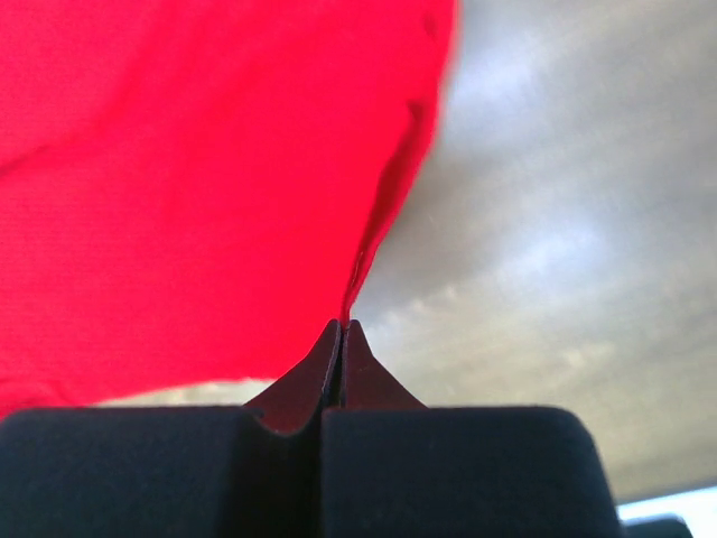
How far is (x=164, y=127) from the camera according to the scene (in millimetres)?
290

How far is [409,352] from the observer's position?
1.028ft

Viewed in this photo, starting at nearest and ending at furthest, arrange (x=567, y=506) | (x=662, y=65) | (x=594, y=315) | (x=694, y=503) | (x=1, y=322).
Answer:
(x=567, y=506)
(x=662, y=65)
(x=594, y=315)
(x=694, y=503)
(x=1, y=322)

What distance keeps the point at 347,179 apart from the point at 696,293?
226 millimetres

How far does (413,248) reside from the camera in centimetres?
29.2

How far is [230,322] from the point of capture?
324 millimetres

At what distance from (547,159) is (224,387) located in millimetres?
286

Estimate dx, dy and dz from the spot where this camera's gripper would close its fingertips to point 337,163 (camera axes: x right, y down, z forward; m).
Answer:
(-0.009, -0.087, 0.126)

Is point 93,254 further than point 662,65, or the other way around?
point 93,254

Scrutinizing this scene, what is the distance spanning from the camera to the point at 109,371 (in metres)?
0.360

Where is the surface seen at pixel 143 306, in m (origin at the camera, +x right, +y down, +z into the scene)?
(-0.165, 0.027, 0.332)

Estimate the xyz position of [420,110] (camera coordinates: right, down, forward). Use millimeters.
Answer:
(36, -97, 264)

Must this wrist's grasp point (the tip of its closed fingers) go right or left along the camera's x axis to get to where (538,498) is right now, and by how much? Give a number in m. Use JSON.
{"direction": "right", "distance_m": 0.018}

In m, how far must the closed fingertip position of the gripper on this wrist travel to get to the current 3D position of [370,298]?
0.159

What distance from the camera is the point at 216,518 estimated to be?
33mm

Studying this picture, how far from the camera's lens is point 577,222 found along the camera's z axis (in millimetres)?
269

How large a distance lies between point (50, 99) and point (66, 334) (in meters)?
0.180

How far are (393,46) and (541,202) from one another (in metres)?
0.128

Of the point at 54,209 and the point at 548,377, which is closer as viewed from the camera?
the point at 548,377

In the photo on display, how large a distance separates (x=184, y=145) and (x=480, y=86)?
0.630ft

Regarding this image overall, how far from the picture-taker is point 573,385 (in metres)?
0.298

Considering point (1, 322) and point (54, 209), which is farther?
point (1, 322)

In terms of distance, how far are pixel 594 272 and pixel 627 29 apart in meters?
0.138

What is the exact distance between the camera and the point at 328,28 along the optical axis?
0.256m

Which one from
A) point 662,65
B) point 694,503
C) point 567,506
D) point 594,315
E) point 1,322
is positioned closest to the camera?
point 567,506

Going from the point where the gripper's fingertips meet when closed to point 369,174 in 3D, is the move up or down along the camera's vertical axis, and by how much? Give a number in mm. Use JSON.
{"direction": "up", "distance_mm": 80}

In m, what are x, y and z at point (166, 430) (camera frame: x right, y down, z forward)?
(-0.015, 0.012, 0.033)
